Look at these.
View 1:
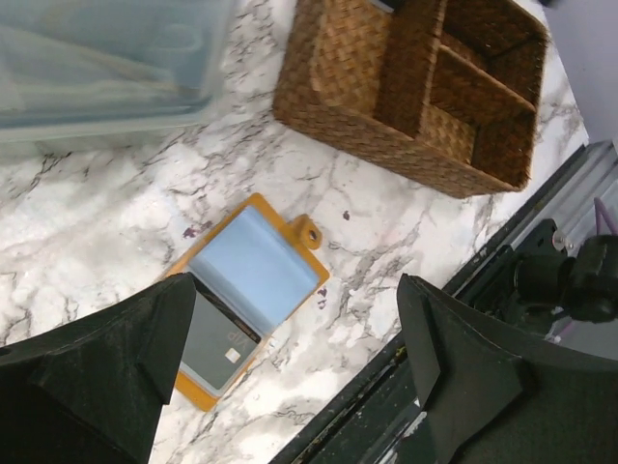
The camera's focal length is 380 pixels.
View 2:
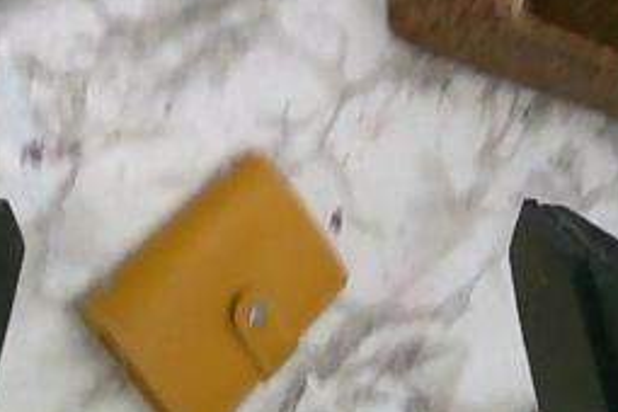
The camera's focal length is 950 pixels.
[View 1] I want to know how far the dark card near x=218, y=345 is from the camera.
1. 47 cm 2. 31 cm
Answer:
2
